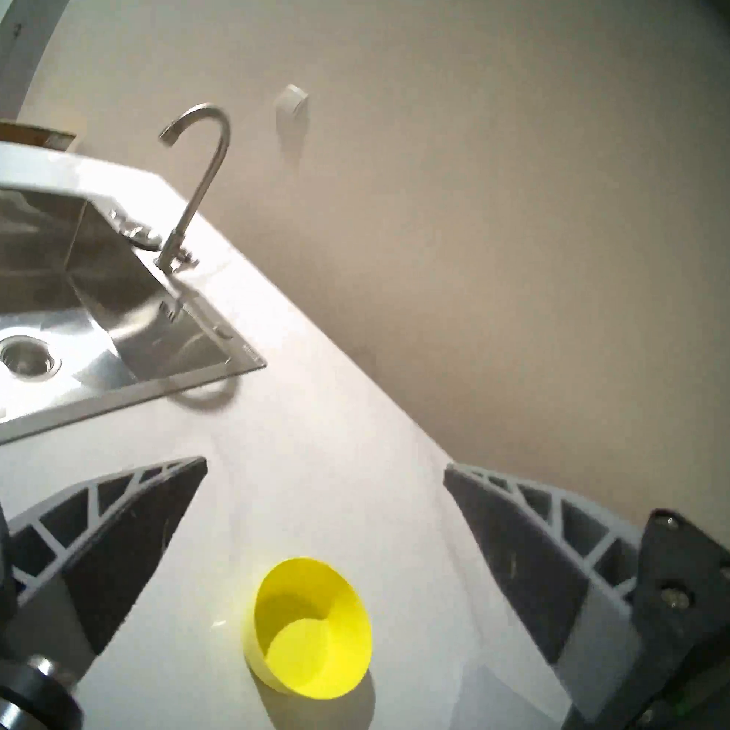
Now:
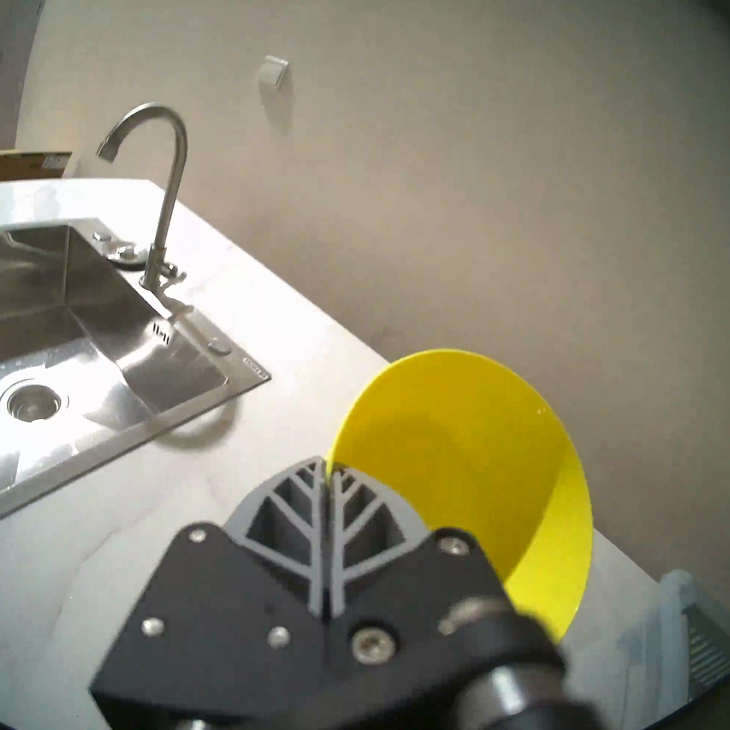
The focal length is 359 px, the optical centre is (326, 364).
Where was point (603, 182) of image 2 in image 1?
[565, 244]
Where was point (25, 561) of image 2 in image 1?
[40, 480]
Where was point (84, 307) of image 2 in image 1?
[85, 278]
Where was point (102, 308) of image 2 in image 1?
[105, 282]
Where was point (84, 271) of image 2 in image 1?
[93, 244]
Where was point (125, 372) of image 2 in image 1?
[118, 343]
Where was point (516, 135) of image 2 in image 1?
[496, 194]
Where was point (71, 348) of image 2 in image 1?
[67, 314]
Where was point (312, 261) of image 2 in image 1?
[299, 278]
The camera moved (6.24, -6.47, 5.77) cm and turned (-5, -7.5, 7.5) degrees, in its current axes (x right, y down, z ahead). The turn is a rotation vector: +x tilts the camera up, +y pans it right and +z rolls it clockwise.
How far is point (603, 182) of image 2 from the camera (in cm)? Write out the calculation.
Same point in image 1: (565, 244)
Lens distortion: too large to triangulate
Depth by eye ≈ 64.5 cm
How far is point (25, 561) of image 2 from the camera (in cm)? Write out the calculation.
Same point in image 1: (40, 480)
Lens distortion: too large to triangulate
Depth by eye ≈ 25.1 cm
